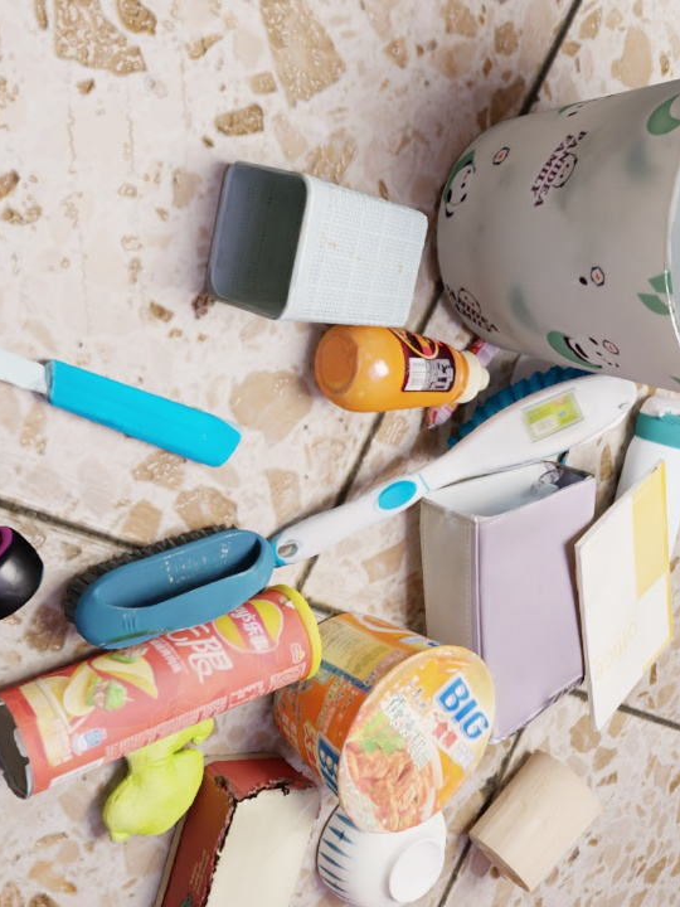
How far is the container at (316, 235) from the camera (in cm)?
75.3
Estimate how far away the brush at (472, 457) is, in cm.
88.7
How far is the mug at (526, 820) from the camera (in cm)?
111.2
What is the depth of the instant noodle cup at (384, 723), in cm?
88.7
